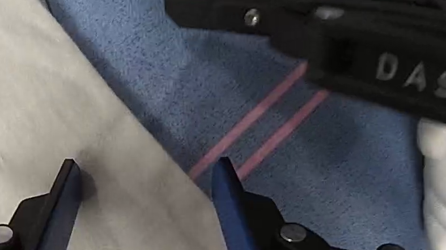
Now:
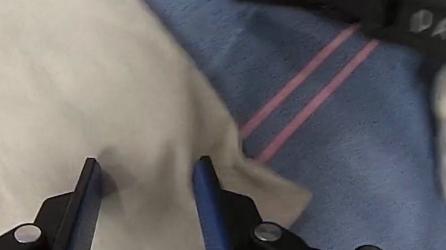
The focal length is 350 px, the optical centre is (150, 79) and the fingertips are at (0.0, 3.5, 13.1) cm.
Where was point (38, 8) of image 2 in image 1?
out of view
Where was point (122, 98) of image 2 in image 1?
[50, 147]
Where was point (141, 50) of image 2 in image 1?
[70, 96]
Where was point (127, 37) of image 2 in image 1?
[56, 82]
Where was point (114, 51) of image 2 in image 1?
[44, 97]
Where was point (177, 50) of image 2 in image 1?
[106, 94]
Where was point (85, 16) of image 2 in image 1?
[16, 58]
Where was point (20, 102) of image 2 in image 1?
out of view
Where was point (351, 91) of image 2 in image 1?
[318, 124]
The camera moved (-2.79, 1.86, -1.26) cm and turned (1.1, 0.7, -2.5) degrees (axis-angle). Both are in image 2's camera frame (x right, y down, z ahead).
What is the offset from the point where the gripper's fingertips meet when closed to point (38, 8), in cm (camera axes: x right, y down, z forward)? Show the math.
Same point in image 1: out of view, so can't triangulate
Depth ≈ 15.0 cm
Right of the camera ≈ -5.0 cm
Down from the camera ≈ -3.2 cm
Offset = (right, down, depth) - fingertips = (-5.0, -3.2, 15.0) - (0.0, 3.5, 13.1) = (-5.0, -6.7, 1.9) cm
Between the fingers? no
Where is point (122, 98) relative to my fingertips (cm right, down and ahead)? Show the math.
Same point in image 1: (50, 147)
Lens distortion: small
Corrected for the turn = (50, 147) rotated by (-1.1, -0.7, 2.5) degrees = (42, 150)
Shift in x = 42 - 122 = -80 px
Pixels from centre = 42 - 150 = -108 px
Depth = (focal length * move right - pixels from centre * move ahead) / shift = (350 * (-2.79) - (-108) * (-1.26)) / (-80) = (-976.5 - 136.08) / (-80) = -1112.58 / (-80) = 13.9 cm
Right of the camera = (x - centre x) * depth / focal length = (122 - 150) * 13.9 / 350 = -1.1 cm
Down from the camera = (y - centre y) * depth / focal length = (98 - 79) * 13.9 / 350 = 0.8 cm
Offset = (right, down, depth) - fingertips = (-1.1, 0.8, 13.9) - (0.0, 3.5, 13.1) = (-1.1, -2.7, 0.8) cm
Between the fingers? no
